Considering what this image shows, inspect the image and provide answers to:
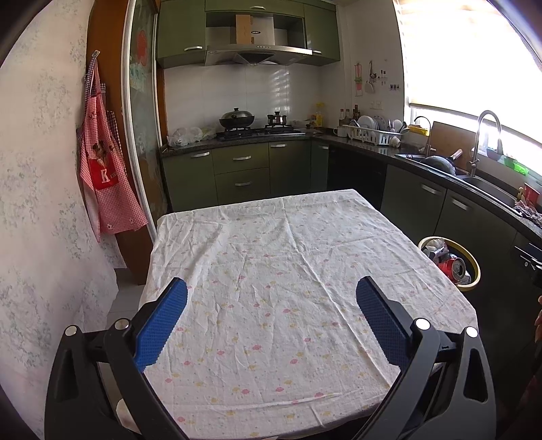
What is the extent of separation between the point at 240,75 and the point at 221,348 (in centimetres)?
225.6

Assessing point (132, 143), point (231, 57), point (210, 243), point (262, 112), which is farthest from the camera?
point (262, 112)

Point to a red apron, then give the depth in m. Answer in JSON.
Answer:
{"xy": [104, 183], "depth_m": 0.800}

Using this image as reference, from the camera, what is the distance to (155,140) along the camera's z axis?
136.5cm

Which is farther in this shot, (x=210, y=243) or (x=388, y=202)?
(x=388, y=202)

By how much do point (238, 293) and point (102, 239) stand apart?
110.9 centimetres

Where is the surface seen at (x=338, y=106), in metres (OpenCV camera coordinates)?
(0.732, -1.238, 1.871)

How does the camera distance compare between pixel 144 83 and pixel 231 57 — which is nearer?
pixel 144 83

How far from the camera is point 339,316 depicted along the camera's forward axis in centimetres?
28.6

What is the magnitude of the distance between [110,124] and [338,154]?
148.5 centimetres

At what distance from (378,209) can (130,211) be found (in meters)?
1.41

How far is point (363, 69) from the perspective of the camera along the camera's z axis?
1441mm

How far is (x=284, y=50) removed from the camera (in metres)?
1.34

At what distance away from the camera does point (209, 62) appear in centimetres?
149.7

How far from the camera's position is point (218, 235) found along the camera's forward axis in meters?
0.50

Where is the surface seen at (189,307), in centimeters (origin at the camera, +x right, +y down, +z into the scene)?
(-13.2, 14.1, 30.9)

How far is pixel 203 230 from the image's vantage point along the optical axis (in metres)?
0.52

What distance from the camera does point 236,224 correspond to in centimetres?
54.3
